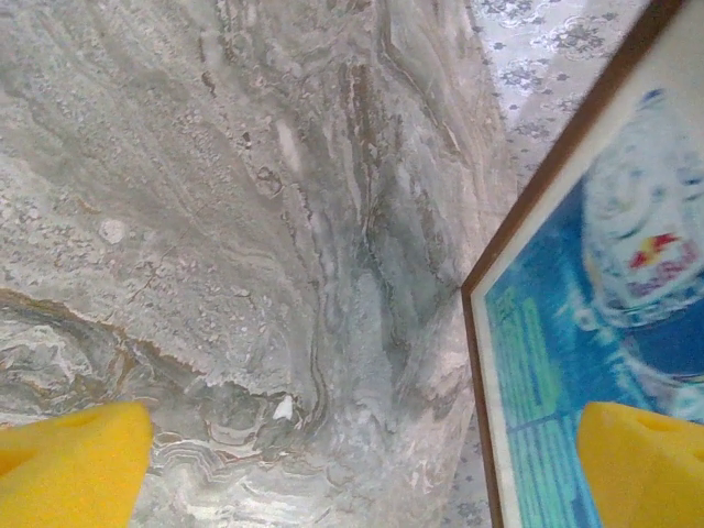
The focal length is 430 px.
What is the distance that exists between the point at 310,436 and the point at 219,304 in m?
0.160

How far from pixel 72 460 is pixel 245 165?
18.5cm

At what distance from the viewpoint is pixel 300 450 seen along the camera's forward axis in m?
0.332

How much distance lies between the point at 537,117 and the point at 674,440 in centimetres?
59.9

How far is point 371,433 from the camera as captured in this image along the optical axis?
43.6 cm

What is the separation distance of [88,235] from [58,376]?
0.058 meters

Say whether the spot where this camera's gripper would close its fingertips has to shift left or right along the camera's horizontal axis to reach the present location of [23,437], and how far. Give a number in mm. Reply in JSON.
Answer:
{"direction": "left", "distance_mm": 58}

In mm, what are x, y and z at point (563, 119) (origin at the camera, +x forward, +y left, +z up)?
(577, -278, 196)

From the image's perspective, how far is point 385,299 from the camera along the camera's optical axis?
0.405m

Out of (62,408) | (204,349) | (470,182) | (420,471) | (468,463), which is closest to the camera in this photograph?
(62,408)

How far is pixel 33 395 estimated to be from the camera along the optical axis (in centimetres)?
16.5

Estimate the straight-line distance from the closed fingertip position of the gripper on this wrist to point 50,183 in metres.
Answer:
0.146

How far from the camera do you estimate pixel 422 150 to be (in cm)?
41.0

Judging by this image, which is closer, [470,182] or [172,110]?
[172,110]

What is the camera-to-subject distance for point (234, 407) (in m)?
0.262

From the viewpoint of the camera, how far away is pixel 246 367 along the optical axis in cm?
26.4

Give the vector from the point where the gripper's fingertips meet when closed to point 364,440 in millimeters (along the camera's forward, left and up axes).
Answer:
(333, -6, -139)

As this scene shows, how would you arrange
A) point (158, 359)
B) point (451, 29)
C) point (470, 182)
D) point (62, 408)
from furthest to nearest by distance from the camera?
point (470, 182) > point (451, 29) > point (158, 359) > point (62, 408)

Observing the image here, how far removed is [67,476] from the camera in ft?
0.226

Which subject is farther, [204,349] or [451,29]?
[451,29]

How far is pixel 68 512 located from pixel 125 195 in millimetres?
141

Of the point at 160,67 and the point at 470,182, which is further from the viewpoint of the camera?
the point at 470,182

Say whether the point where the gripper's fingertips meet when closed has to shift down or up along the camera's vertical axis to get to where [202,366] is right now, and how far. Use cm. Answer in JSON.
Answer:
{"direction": "down", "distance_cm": 2.1}

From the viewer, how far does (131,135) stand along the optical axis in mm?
178

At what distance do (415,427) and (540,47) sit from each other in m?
0.468

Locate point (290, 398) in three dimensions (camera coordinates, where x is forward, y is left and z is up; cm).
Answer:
(30.9, 4.8, -9.6)

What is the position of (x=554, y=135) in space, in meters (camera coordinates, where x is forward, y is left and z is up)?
(0.618, -0.285, 0.186)
